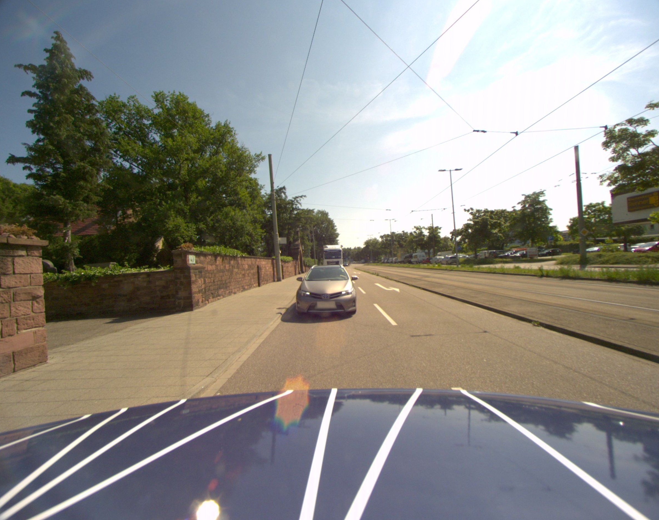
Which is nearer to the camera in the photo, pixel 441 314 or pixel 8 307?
pixel 8 307

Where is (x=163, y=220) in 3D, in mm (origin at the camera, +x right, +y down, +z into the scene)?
(-12469, -2950, 19204)

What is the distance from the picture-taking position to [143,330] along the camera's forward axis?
6.90m

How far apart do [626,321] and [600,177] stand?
1786 cm

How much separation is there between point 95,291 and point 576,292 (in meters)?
17.3

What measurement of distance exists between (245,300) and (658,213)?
34.7m

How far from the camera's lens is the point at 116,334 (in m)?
6.61

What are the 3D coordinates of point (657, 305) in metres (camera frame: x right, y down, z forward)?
(8.76, 1.20, 6.49)

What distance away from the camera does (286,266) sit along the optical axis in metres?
25.7

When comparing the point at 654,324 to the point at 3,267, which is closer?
the point at 3,267

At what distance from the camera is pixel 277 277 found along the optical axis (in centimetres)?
2076

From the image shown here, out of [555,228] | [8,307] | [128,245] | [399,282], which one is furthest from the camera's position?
[555,228]

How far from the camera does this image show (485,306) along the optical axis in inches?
309

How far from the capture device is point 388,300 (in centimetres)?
1039

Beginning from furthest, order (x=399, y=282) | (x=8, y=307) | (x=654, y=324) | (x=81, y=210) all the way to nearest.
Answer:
(x=399, y=282), (x=81, y=210), (x=654, y=324), (x=8, y=307)

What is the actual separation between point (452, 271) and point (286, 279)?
52.1 ft

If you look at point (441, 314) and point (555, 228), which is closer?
point (441, 314)

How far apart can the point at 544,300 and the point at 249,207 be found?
32224 mm

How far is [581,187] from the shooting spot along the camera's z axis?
21716 millimetres

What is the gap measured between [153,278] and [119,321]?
1624 mm

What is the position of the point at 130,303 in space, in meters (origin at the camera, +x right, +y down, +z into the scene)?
(-6.84, 1.51, 8.80)

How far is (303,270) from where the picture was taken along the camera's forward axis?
124 feet

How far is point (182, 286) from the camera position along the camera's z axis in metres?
8.77
